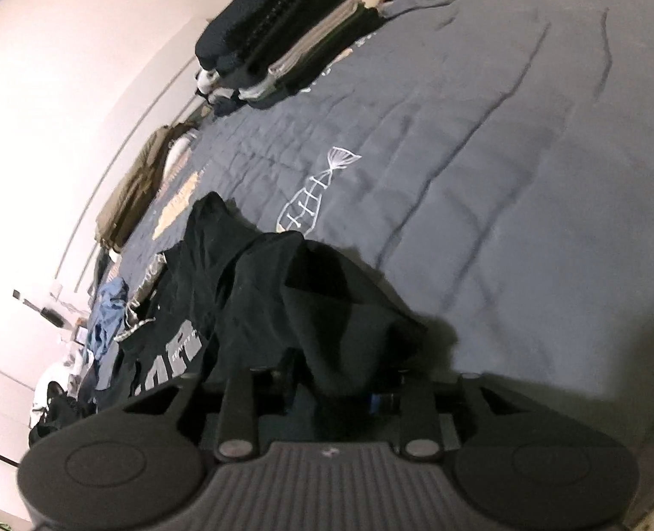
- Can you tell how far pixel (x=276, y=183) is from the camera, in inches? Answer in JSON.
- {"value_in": 13.6}
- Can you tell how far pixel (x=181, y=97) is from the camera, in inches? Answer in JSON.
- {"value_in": 55.4}
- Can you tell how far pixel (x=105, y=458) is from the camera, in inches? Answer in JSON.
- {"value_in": 1.7}
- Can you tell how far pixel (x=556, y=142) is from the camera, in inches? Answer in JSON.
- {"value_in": 5.2}
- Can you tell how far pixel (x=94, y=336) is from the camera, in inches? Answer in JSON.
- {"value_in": 27.1}
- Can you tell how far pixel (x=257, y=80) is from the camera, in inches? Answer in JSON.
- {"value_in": 20.2}
